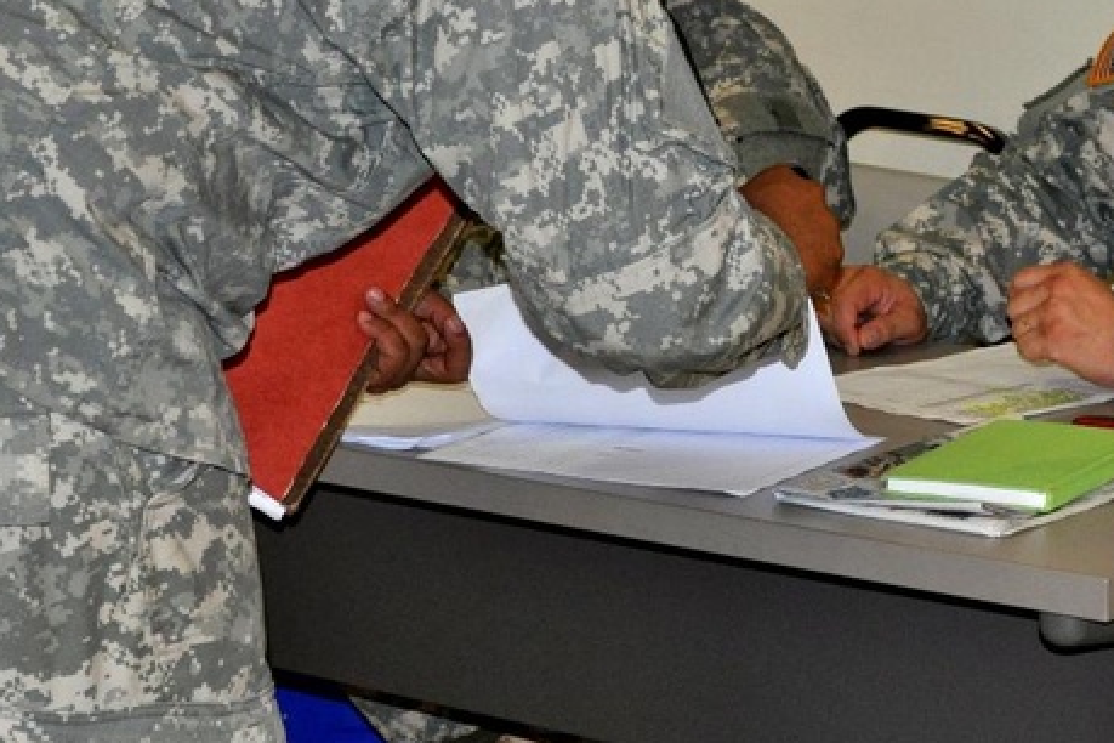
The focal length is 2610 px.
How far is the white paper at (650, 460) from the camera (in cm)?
217.2
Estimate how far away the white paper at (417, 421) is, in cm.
234.8
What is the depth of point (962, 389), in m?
2.479
